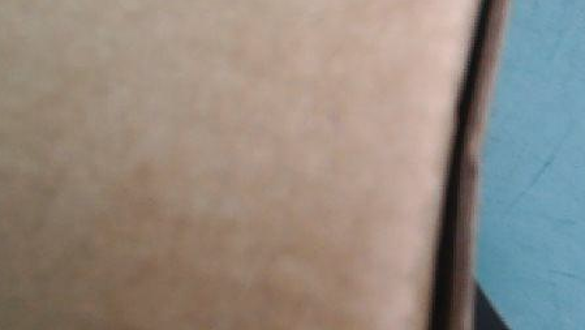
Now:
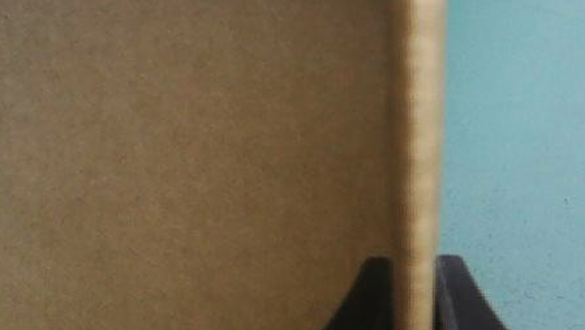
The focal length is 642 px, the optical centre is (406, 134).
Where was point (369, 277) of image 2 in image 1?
on the gripper
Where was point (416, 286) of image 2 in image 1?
moved
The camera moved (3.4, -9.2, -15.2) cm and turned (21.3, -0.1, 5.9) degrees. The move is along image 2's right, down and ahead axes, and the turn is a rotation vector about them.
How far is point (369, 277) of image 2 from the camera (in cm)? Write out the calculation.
Same point in image 1: it moves with the camera, so can't triangulate
Depth ≈ 10.8 cm
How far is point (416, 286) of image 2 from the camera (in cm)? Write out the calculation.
Same point in image 1: it moved, so can't triangulate
Depth ≈ 9.2 cm
